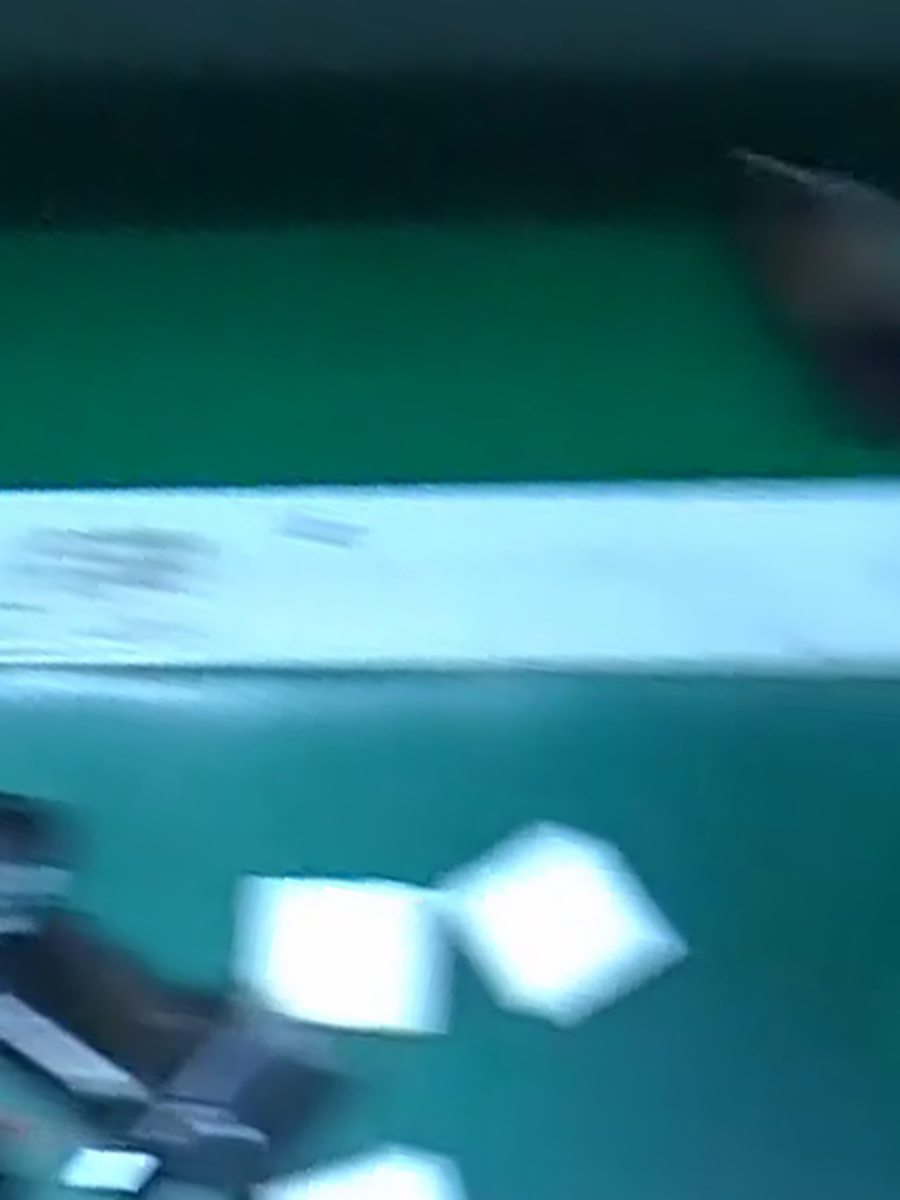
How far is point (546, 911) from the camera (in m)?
0.359
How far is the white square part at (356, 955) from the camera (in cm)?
36.0
